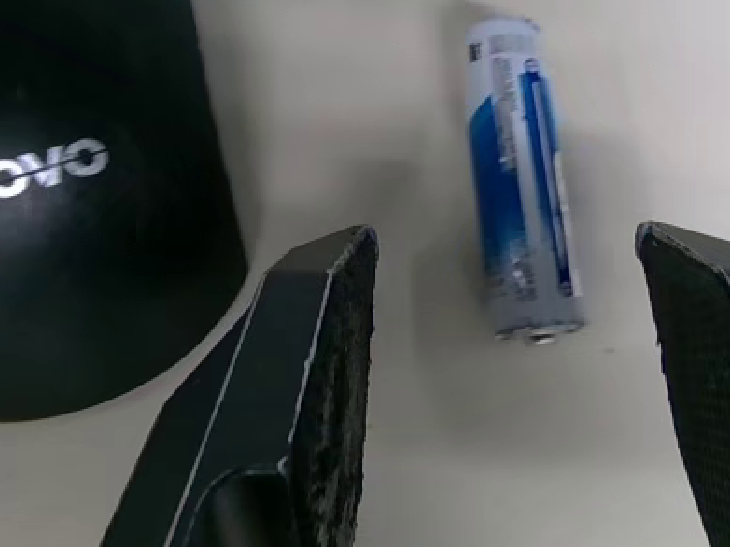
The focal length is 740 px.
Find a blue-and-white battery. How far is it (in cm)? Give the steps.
Position in the image: (523, 170)
Endpoints: (473, 181), (560, 169)
Apparent size = sqrt((560 - 473)^2 + (181 - 169)^2) = 88 px
True size: about 1.4 cm
Distance = focal length * true size / apparent size = 740 * 1.4 / 88 = 11.8 cm
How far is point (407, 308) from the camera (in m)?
0.112
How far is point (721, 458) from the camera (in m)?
0.074
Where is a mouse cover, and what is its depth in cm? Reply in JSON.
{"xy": [15, 79], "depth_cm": 9.4}
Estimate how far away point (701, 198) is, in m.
0.128
